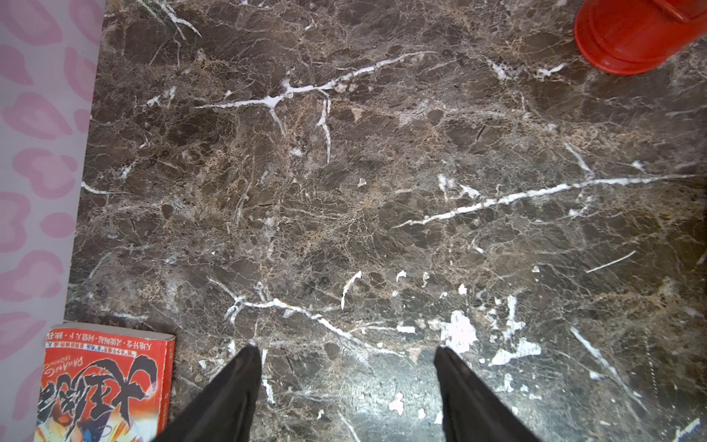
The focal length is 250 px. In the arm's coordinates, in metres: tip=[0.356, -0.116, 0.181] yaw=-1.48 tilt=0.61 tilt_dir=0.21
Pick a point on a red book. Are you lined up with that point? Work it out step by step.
Red book: at (103, 382)
Where the gripper would land if lowered vertically: (359, 294)
Gap right in the picture ≈ -0.286 m
Gap up in the picture ≈ -0.091 m
Picture right, in the arm's axes = (cos(yaw), sin(yaw)) = (cos(-1.48), sin(-1.48)) = (0.091, -0.996)
Picture up, in the arm's axes = (-sin(yaw), cos(yaw)) = (0.996, 0.091)
Move = gap right * picture right + gap up * picture up = -0.286 * (0.091, -0.996) + (-0.091) * (0.996, 0.091) = (-0.117, 0.277) m
New position = tip + move = (0.356, -0.116) + (-0.117, 0.277) = (0.239, 0.161) m
Distance to move = sqrt((-0.117)^2 + 0.277^2) = 0.301 m
Lined up (within 0.02 m)? 0.301 >= 0.02, so no
